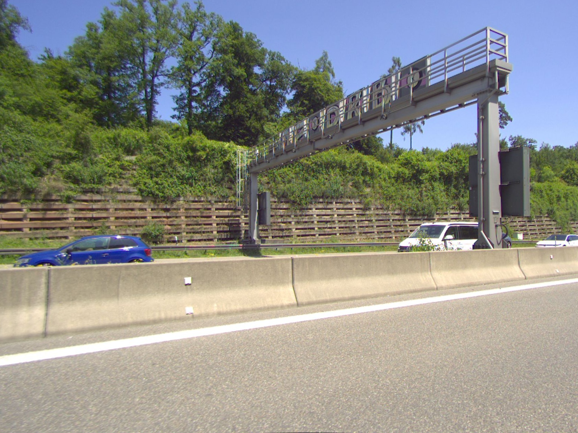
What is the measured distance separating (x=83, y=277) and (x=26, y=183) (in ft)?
77.4

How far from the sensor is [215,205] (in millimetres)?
29805

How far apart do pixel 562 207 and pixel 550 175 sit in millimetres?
16294

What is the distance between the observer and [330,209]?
114 ft

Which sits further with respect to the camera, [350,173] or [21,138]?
[350,173]

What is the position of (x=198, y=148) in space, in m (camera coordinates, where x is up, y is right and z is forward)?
(5.31, -7.31, 29.45)

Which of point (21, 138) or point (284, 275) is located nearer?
point (284, 275)

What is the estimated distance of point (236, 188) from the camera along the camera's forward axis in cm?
2717

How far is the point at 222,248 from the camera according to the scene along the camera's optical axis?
24.8 meters

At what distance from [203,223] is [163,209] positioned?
3097 millimetres

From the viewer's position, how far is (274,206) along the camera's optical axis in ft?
104

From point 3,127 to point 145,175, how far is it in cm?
876

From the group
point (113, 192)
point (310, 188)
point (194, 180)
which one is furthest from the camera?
point (310, 188)

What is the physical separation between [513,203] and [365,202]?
26367 millimetres

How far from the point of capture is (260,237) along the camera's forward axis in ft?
89.9

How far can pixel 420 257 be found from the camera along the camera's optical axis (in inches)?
308

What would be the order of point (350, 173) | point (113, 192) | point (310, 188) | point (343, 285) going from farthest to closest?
1. point (350, 173)
2. point (310, 188)
3. point (113, 192)
4. point (343, 285)

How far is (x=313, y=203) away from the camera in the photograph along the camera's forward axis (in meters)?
33.7

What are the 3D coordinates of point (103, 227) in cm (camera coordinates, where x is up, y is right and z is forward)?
(-76, -1280, 2552)

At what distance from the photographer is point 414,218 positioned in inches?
1559

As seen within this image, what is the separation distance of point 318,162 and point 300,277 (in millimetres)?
29630

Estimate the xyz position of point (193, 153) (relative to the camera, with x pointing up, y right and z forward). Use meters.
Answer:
(4.88, -7.76, 29.46)

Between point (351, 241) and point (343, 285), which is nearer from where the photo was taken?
point (343, 285)
